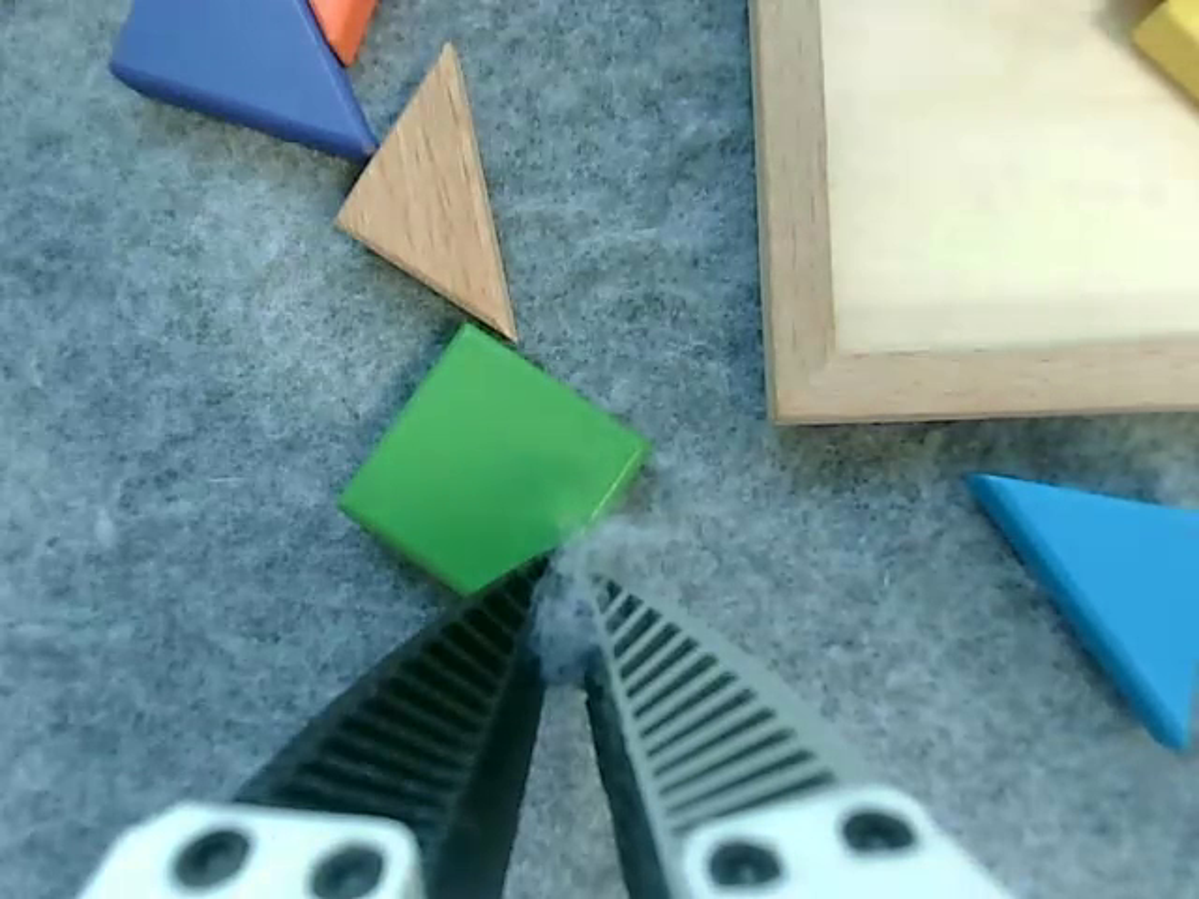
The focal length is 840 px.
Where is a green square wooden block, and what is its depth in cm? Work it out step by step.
Location: (491, 456)
Edges: (425, 570), (560, 383)
Span in pixels = √((560 - 425)² + (570 - 383)²) = 231 px
Actual span ≈ 3.5 cm
Depth = focal length · actual span / span in pixels = 840 · 3.5 / 231 = 12.7 cm
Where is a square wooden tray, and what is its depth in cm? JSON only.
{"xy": [797, 225], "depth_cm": 13.0}
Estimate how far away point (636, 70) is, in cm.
14.4
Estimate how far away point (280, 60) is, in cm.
13.7
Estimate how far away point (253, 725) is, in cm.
13.8
